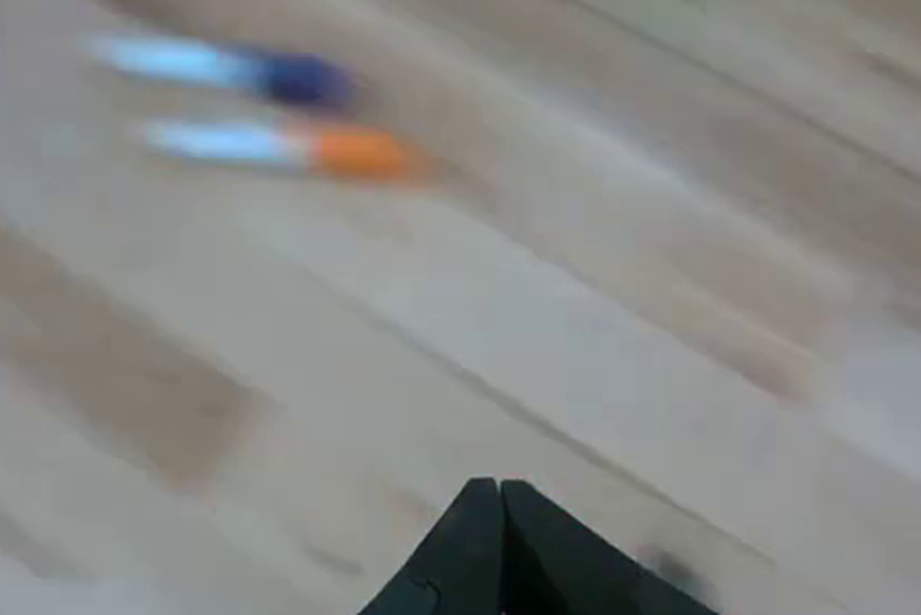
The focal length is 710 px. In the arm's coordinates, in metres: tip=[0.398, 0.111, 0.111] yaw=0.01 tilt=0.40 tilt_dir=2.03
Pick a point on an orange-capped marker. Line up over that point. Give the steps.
Orange-capped marker: pixel (346, 149)
Spot straight below the gripper: (530, 438)
Gap right in the image ≈ -0.060 m
Gap up in the image ≈ 0.094 m
Image right, in the arm's axes = (cos(yaw), sin(yaw)) = (cos(0.01), sin(0.01)) = (1.000, 0.010)
Image up, in the arm's axes = (-sin(yaw), cos(yaw)) = (-0.010, 1.000)
Move = gap right * image right + gap up * image up = -0.060 * (1.000, 0.010) + 0.094 * (-0.010, 1.000) = (-0.061, 0.093) m
New position = tip + move = (0.398, 0.111) + (-0.061, 0.093) = (0.337, 0.204) m
Distance to move = sqrt((-0.061)^2 + 0.093^2) = 0.111 m
Lined up before the move (within 0.02 m)? 0.111 >= 0.02, so no
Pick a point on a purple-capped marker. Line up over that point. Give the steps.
Purple-capped marker: pixel (287, 77)
Spot straight below the gripper: (530, 438)
Gap right in the image ≈ -0.081 m
Gap up in the image ≈ 0.119 m
Image right, in the arm's axes = (cos(yaw), sin(yaw)) = (cos(0.01), sin(0.01)) = (1.000, 0.010)
Image up, in the arm's axes = (-sin(yaw), cos(yaw)) = (-0.010, 1.000)
Move = gap right * image right + gap up * image up = -0.081 * (1.000, 0.010) + 0.119 * (-0.010, 1.000) = (-0.082, 0.118) m
New position = tip + move = (0.398, 0.111) + (-0.082, 0.118) = (0.316, 0.229) m
Distance to move = sqrt((-0.082)^2 + 0.118^2) = 0.144 m
Lined up before the move (within 0.02 m)? 0.144 >= 0.02, so no
